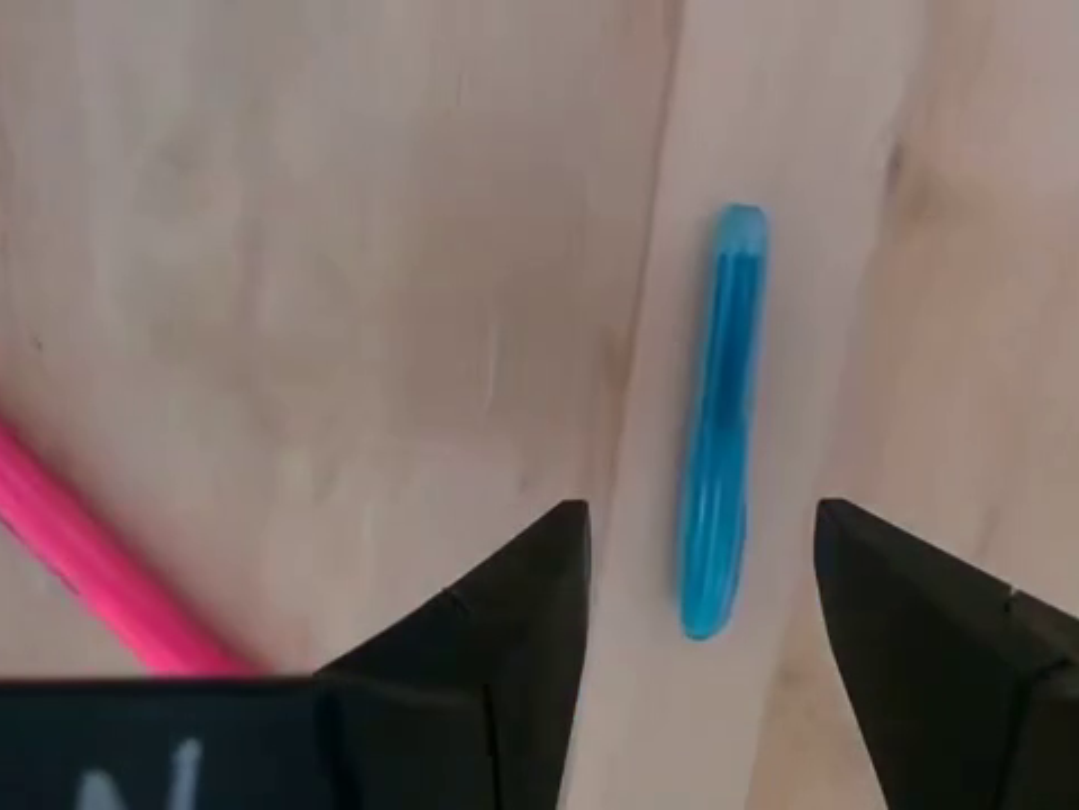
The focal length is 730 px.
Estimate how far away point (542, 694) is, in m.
0.076
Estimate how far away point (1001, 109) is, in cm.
14.5
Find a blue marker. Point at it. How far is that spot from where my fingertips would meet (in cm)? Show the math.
Where the fingertips would meet: at (709, 539), depth ~ 11.0 cm
Blue marker: at (713, 484), depth ~ 14.7 cm
Ahead = object depth - fingertip depth = 14.7 - 11.0 = 3.7 cm
Right of the fingertips ~ 0.4 cm
Down from the fingertips ~ -0.4 cm
Distance = sqrt(ahead**2 + right**2 + down**2) = sqrt(3.7**2 + 0.4**2 + (-0.4)**2) = 3.7 cm
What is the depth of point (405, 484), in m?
0.138
